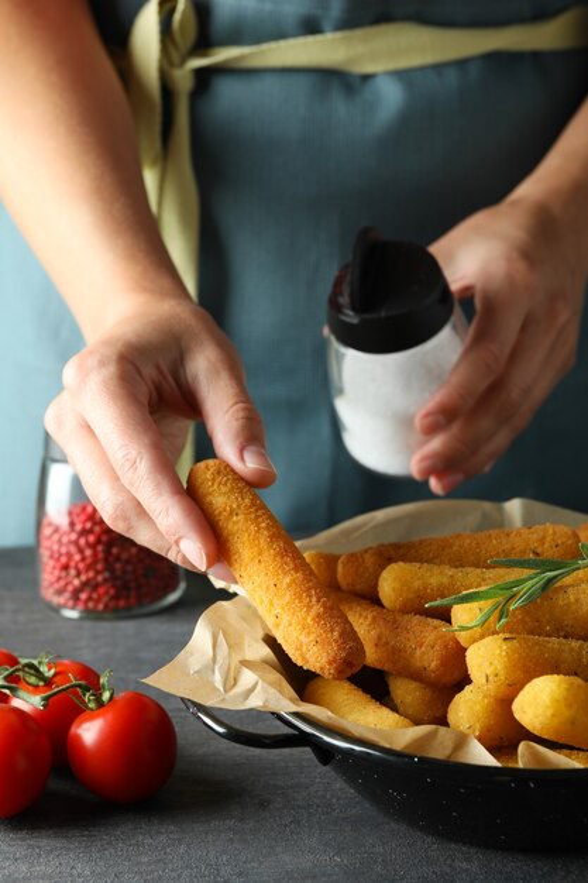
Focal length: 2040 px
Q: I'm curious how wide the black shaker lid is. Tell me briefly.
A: The span of the black shaker lid from edge to edge is 4.9 cm.
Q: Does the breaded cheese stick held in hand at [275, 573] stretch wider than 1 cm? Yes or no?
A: yes
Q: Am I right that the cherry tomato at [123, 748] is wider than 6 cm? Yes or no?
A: no
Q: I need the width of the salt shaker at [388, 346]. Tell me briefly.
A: For the salt shaker at [388, 346], the width is 5.2 cm.
